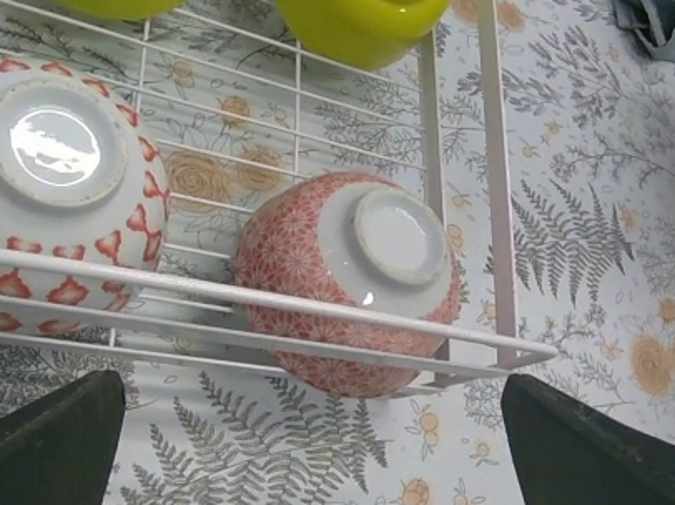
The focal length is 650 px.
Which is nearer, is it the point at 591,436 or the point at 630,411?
the point at 591,436

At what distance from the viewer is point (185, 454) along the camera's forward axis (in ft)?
1.044

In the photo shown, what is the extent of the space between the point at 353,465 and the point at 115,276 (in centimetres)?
21.3

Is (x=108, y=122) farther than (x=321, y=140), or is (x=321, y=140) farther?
(x=321, y=140)

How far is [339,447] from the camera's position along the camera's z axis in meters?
0.358

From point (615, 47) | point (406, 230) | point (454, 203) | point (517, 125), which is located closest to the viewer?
point (406, 230)

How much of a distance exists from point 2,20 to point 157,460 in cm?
24.6

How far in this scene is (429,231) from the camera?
0.992 feet

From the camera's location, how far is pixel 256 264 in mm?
293

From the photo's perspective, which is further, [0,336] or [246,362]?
[246,362]

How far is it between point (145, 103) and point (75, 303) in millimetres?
167

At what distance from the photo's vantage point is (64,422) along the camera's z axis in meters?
0.114

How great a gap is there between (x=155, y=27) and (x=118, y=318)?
0.763 ft

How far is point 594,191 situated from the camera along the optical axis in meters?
0.530

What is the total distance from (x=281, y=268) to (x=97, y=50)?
18.5 centimetres

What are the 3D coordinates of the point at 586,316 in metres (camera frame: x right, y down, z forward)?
(0.182, 0.047, 0.480)

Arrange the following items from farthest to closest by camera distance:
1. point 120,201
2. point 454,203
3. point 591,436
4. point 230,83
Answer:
1. point 454,203
2. point 230,83
3. point 120,201
4. point 591,436

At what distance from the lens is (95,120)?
245 mm

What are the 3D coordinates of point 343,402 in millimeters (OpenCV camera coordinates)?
(3, 86, 368)

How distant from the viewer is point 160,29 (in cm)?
39.4

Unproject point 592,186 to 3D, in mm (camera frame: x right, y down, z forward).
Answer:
(203, -51, 530)

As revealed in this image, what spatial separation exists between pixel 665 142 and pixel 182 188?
44.9 centimetres

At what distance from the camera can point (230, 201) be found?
1.237 feet
